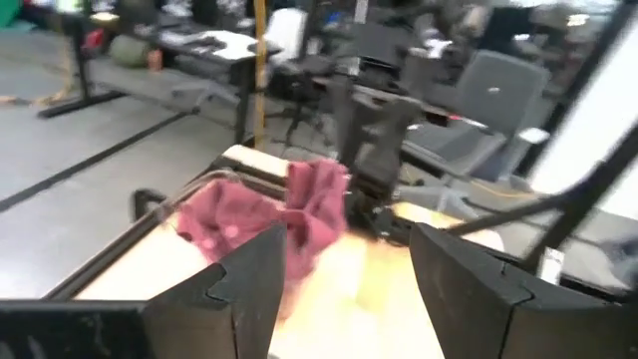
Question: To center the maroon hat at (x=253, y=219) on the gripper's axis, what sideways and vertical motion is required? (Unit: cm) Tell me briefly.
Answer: Go 11.2 centimeters left and 15.7 centimeters down.

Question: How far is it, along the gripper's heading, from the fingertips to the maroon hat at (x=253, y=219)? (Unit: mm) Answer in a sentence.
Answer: The along-axis distance from the fingertips to the maroon hat at (x=253, y=219) works out to 329 millimeters.

